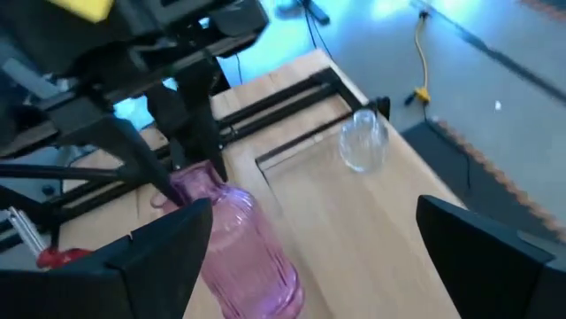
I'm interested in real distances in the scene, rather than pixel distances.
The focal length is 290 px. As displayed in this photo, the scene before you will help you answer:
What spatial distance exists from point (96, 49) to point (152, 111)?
0.405 meters

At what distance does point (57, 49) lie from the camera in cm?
14.3

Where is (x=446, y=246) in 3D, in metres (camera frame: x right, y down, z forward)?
(0.049, 0.027, 0.089)

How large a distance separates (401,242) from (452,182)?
118.8 cm

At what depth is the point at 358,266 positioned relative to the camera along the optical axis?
342 mm

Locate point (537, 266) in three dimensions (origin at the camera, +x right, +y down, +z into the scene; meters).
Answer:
(0.053, 0.022, 0.060)

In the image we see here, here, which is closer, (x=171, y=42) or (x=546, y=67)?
(x=171, y=42)

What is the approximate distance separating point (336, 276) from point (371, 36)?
7.021 ft

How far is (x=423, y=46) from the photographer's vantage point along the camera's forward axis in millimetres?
1941

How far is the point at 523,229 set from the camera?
1.182m

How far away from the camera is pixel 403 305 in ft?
1.019

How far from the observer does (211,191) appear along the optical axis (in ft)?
0.615

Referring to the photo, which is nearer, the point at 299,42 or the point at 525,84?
the point at 525,84

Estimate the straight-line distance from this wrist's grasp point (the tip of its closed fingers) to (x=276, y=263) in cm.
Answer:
10.7

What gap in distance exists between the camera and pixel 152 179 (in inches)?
7.21

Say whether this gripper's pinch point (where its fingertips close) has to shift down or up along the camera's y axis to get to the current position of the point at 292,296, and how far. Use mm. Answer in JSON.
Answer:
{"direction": "down", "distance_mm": 80}

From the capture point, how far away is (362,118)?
37.0 centimetres

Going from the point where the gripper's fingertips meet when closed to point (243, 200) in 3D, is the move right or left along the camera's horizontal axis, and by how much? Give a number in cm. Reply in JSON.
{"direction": "left", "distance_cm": 4.1}

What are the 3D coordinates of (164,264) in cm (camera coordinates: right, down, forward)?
(-3.2, 2.7, 7.3)

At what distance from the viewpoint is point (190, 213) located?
0.291 feet

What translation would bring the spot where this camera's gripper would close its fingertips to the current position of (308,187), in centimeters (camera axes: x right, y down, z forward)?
(1.7, 2.1, 30.5)

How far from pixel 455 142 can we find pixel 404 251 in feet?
4.469

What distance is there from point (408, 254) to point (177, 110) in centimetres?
46.4

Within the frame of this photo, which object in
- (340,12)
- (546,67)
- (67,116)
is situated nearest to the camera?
(67,116)

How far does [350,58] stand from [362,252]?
191.7cm

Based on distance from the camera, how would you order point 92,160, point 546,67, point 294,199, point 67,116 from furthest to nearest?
point 546,67, point 92,160, point 294,199, point 67,116
